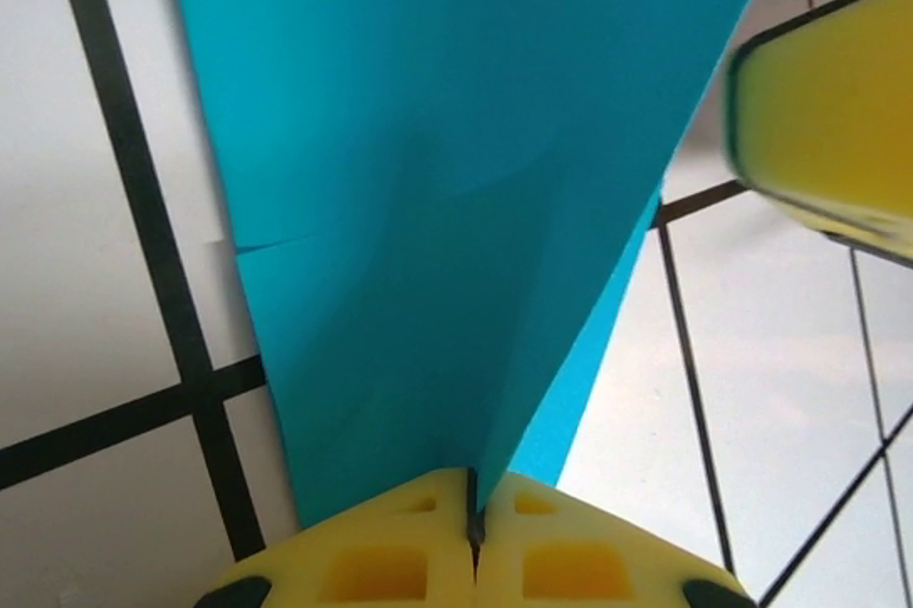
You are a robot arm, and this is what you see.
<question>The gripper should point straight at the teal paper seen at x=457, y=56. How far must it move in each in-plane direction in inches? Answer in a sentence.</question>
<answer>Along its own axes, the gripper should go toward the teal paper seen at x=457, y=56 by 0.1 inches to the left and 2.3 inches up.</answer>
<question>please estimate depth for the teal paper seen at x=457, y=56
Measure in inches. Answer in a sentence.</question>
<answer>The teal paper seen at x=457, y=56 appears at a camera distance of 3.3 inches.</answer>
